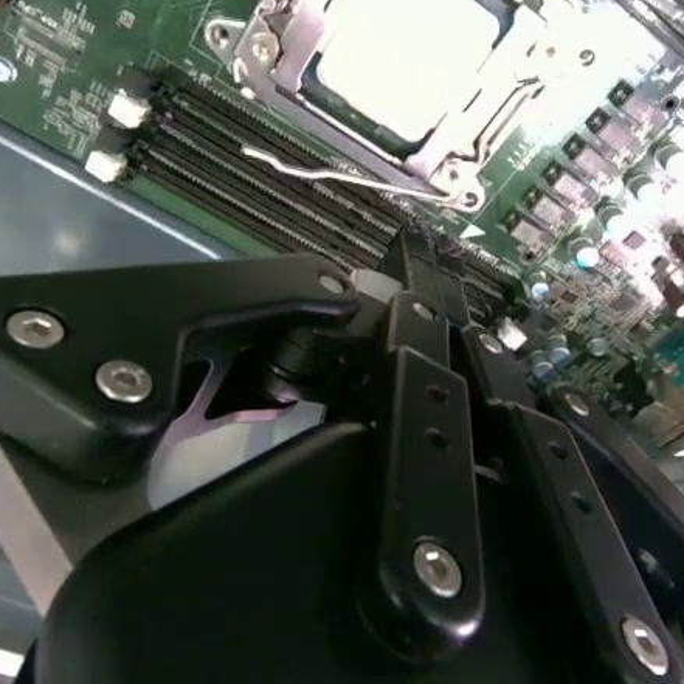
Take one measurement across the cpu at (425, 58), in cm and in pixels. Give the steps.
Real span: about 4.2 cm
Edges: (348, 7), (469, 88)
Apparent span = sqrt((469 - 348)^2 + (88 - 7)^2) = 146 px
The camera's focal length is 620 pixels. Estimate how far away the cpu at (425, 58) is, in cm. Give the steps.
Distance = focal length * real span / apparent span = 620 * 4.2 / 146 = 17.8 cm
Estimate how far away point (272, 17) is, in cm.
17.4
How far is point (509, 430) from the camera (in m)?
0.10
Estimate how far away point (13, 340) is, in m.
0.07
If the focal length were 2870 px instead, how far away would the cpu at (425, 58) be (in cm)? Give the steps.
Distance = focal length * real span / apparent span = 2870 * 4.2 / 146 = 82.6 cm
